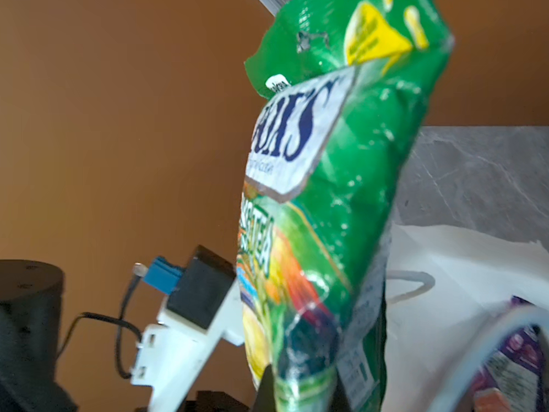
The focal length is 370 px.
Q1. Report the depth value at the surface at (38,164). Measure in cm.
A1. around 45.8cm

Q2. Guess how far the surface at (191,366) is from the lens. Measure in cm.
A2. around 19.4cm

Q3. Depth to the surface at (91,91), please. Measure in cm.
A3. around 46.8cm

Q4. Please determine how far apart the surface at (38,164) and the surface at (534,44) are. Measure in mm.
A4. around 595mm

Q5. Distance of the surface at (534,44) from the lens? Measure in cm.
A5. around 39.2cm

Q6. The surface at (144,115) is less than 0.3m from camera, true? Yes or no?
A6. no

